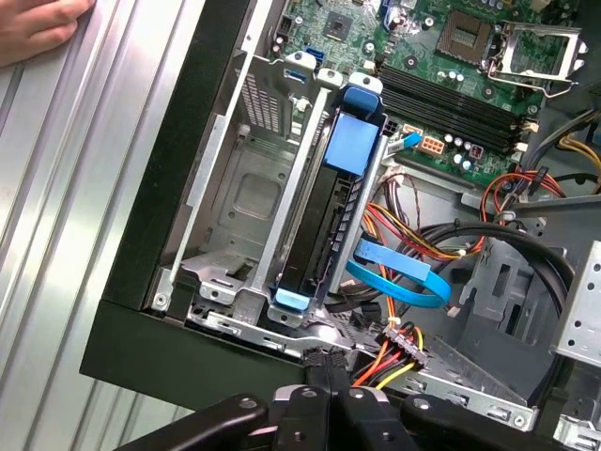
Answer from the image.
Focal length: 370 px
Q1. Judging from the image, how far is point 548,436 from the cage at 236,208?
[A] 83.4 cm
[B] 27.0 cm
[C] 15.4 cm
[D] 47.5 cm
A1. B

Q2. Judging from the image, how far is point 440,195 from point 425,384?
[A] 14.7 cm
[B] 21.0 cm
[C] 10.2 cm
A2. B

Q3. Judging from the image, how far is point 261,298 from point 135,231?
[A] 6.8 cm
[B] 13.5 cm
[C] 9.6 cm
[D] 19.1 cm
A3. A

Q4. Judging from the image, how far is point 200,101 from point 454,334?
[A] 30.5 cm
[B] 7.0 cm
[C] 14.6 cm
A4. A

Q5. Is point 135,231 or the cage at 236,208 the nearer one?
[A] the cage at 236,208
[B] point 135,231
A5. B

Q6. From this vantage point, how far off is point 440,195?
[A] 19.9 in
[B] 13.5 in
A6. B

